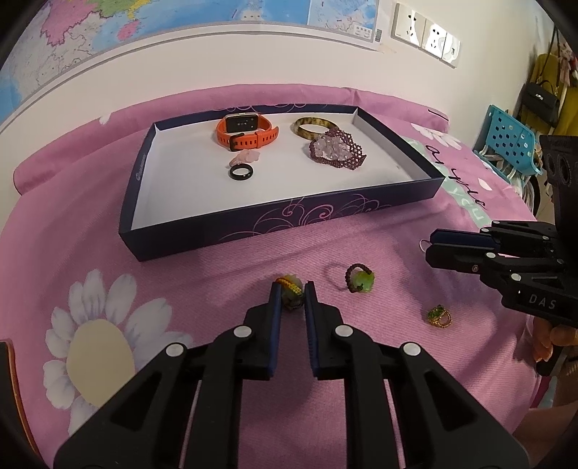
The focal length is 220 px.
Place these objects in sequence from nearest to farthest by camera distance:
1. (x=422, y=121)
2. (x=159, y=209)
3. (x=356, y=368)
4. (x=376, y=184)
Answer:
(x=356, y=368) < (x=159, y=209) < (x=376, y=184) < (x=422, y=121)

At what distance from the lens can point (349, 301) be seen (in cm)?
13.2

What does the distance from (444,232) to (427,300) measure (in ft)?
0.173

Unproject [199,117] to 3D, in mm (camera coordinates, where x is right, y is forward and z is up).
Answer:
(-114, 232, 143)

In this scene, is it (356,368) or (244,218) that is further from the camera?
(244,218)

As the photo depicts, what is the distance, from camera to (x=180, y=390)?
0.051 m

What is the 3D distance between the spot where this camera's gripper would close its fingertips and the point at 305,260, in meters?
0.026

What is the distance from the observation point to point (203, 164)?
0.203m

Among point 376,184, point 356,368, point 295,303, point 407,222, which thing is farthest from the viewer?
point 376,184

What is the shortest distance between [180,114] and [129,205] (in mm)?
216

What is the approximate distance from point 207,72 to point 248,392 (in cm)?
37.9

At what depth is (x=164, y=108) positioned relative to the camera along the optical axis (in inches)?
9.98

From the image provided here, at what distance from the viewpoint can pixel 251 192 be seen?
0.184 metres

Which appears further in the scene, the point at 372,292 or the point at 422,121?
the point at 422,121

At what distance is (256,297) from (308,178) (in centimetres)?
12.4

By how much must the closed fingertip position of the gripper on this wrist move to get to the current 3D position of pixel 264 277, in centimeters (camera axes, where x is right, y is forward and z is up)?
(-1.6, 0.6, 0.6)

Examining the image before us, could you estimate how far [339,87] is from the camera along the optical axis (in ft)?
1.124

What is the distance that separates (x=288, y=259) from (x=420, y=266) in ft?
0.344

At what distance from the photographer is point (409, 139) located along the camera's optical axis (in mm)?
298

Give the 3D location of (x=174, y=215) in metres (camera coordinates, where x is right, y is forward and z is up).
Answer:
(-0.092, 0.159, 0.014)

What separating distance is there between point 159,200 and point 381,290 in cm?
18.9

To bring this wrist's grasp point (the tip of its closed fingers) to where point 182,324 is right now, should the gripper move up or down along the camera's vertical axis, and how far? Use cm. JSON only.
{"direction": "down", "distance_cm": 1.9}

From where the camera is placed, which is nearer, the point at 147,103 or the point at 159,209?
the point at 159,209

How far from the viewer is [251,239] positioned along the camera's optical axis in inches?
6.08

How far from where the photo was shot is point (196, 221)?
4.89 inches

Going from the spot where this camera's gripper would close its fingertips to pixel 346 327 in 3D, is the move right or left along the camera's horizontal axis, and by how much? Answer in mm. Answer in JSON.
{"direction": "right", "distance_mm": 22}

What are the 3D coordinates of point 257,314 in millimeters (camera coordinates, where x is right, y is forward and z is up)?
(-15, 93, -36)
